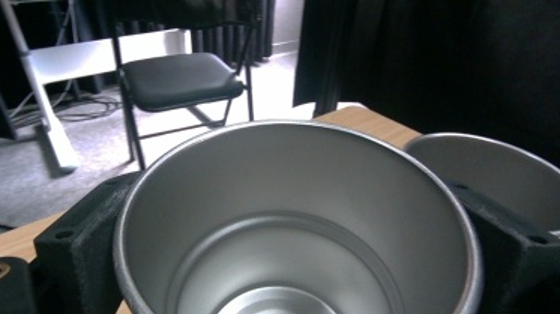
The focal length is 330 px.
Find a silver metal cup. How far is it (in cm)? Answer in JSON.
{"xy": [290, 248], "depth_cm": 11.0}
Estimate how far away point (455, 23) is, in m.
1.143
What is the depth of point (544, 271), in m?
0.063
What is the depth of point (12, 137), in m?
1.290
